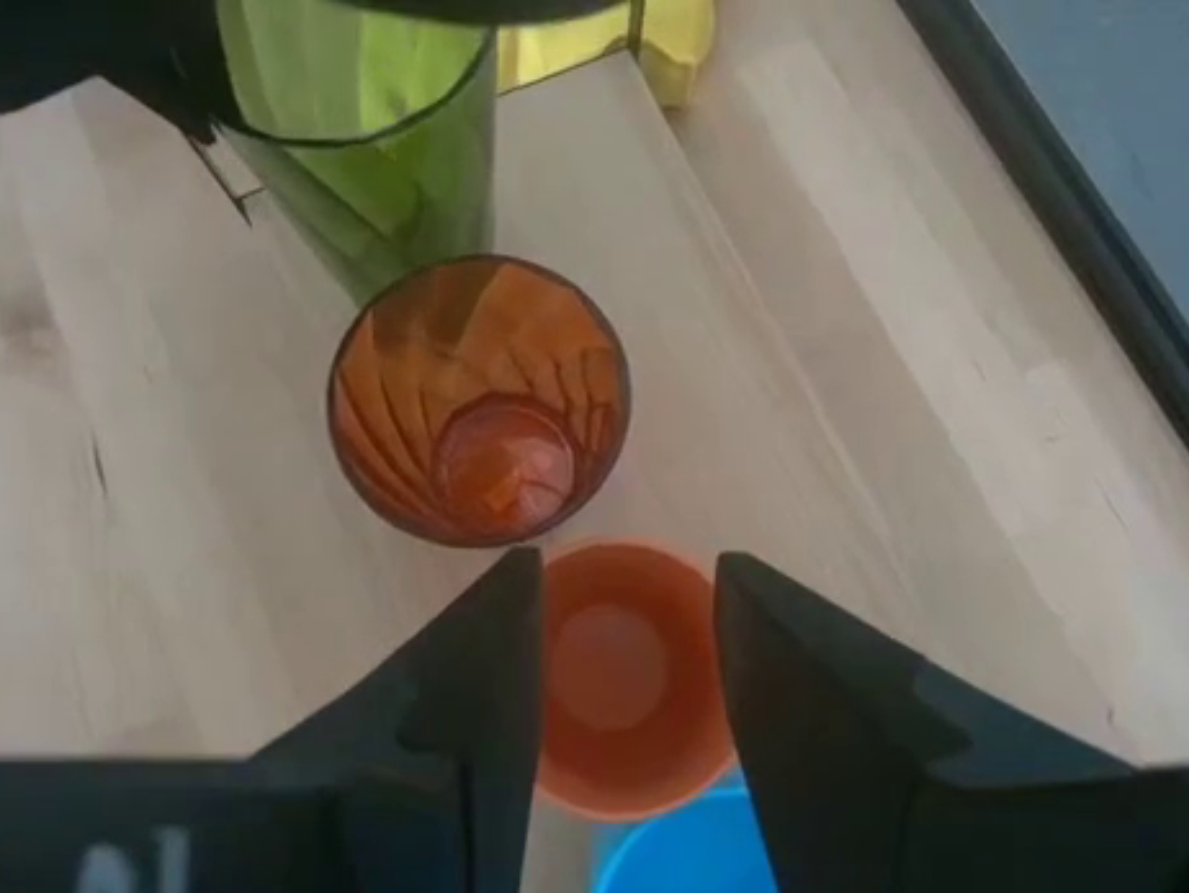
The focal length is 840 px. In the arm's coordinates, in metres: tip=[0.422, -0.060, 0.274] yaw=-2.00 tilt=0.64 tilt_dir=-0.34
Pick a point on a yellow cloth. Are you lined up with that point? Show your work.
Yellow cloth: at (541, 50)
Going straight down, the gripper lands at: (620, 671)
Error right in the picture: about -0.035 m
Error up in the picture: about 0.295 m
Picture right, in the arm's axes = (cos(yaw), sin(yaw)) = (cos(-2.00), sin(-2.00)) = (-0.416, -0.909)
Picture up, in the arm's axes = (-sin(yaw), cos(yaw)) = (0.909, -0.416)
Move = error right * picture right + error up * picture up = -0.035 * (-0.416, -0.909) + 0.295 * (0.909, -0.416) = (0.283, -0.091) m
Goal = tip + move = (0.422, -0.060) + (0.283, -0.091) = (0.705, -0.151) m
Distance to move = sqrt(0.283^2 + (-0.091)^2) = 0.297 m
Lined up (within 0.02 m)? 0.297 >= 0.02, so no
